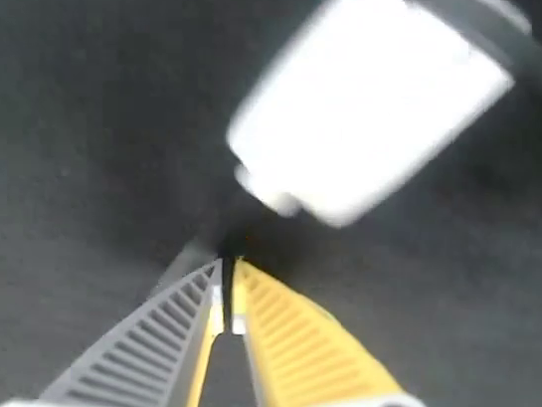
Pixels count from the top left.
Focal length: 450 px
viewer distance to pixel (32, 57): 9 cm
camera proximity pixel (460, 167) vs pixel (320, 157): pixel (320, 157)
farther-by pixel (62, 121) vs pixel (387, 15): 3 cm
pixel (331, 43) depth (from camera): 7 cm
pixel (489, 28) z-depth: 7 cm
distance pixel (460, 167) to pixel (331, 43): 5 cm
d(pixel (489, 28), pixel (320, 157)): 3 cm
